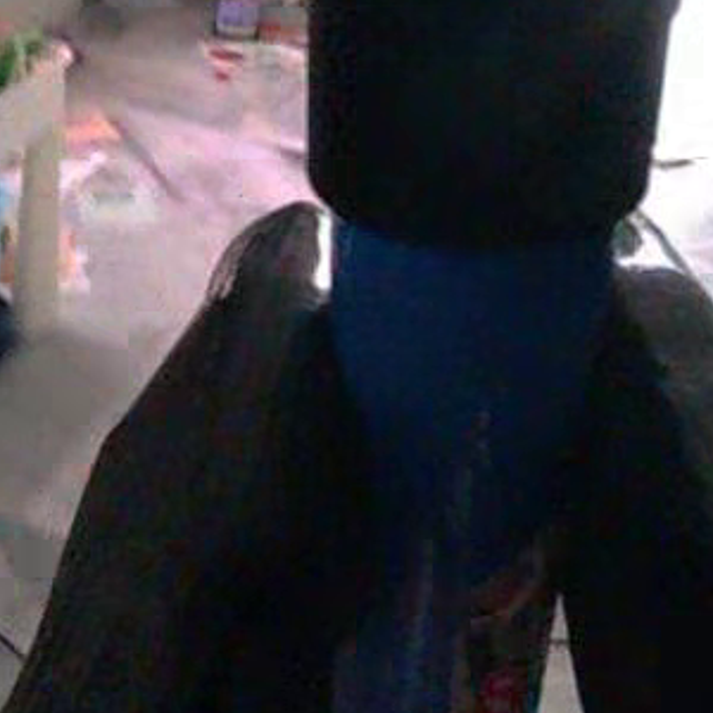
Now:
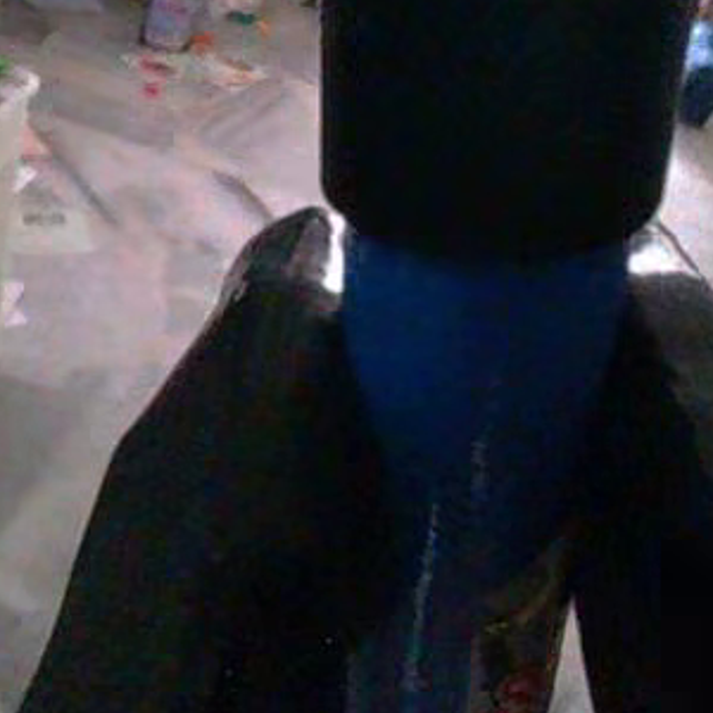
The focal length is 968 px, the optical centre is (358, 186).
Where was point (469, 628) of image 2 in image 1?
on the gripper
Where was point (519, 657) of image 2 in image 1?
on the gripper
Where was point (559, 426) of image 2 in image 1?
on the gripper
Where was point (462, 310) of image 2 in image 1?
on the gripper
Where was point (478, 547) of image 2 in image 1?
on the gripper
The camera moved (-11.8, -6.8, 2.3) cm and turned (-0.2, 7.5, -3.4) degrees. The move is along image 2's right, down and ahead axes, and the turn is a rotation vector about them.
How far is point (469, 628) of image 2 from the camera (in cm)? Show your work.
Same point in image 1: it moves with the camera, so can't triangulate
Estimated depth ≈ 7.8 cm
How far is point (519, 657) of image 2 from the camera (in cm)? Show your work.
Same point in image 1: it moves with the camera, so can't triangulate
Estimated depth ≈ 8.3 cm
